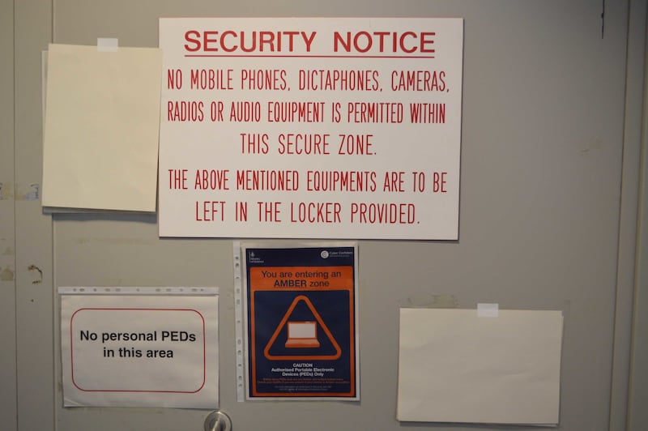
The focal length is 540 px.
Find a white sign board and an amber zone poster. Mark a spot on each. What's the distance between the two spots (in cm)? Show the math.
White sign board: at (309, 127), depth ≈ 99.2 cm
Amber zone poster: at (301, 321), depth ≈ 101.9 cm
Gap across the image ≈ 36.3 cm
Depth gap = 101.9 − 99.2 = 2.7 cm
Total distance = √(gap across the image² + depth gap²) = √(36.3² + 2.7²) = 36.4 cm
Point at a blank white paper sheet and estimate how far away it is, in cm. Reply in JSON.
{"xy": [101, 128], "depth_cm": 99.8}
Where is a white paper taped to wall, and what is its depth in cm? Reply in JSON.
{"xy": [479, 367], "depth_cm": 101.3}
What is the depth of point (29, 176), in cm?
101.2
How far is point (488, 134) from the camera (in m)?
0.989
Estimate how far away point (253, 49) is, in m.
0.986
